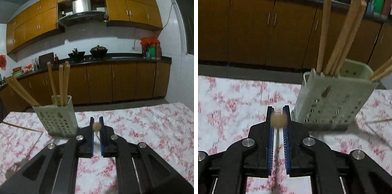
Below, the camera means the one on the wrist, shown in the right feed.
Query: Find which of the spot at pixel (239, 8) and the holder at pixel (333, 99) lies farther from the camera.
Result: The spot at pixel (239, 8)
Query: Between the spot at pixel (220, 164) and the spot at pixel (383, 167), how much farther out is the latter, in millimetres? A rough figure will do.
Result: 219 mm
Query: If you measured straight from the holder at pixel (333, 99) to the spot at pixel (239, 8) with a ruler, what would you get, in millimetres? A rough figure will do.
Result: 1232 mm
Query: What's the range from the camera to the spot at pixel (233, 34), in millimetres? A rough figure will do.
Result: 1267 mm
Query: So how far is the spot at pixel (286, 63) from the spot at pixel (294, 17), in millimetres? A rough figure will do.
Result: 477 mm
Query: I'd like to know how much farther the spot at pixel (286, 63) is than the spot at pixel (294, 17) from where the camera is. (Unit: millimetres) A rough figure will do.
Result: 307 mm
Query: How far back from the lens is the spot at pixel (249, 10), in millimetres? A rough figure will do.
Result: 1146 mm
